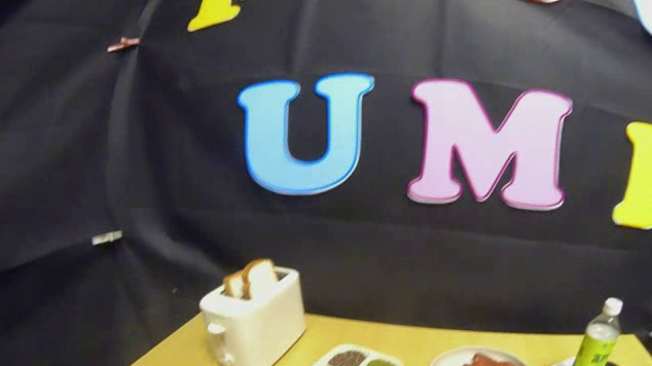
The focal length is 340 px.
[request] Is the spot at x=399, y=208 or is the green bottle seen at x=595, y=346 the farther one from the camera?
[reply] The spot at x=399, y=208
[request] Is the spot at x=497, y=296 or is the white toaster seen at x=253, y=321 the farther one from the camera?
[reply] The spot at x=497, y=296
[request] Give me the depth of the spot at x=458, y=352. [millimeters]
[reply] 536 millimeters
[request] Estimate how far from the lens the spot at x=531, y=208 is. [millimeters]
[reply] 666 millimeters
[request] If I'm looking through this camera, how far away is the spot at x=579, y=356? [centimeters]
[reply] 37.3 centimeters
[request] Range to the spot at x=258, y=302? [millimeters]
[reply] 566 millimeters
